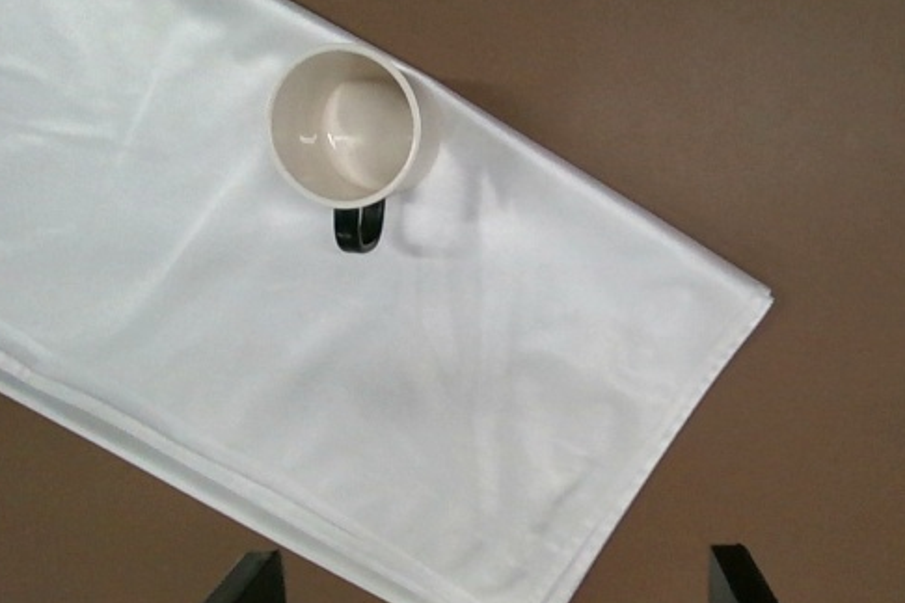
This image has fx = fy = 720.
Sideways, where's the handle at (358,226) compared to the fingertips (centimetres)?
left 11.0 cm
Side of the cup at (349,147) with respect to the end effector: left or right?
left
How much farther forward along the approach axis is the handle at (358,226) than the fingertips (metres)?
approx. 0.321 m
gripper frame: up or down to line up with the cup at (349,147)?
up
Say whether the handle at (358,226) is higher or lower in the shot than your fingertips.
higher
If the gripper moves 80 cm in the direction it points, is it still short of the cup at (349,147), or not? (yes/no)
no
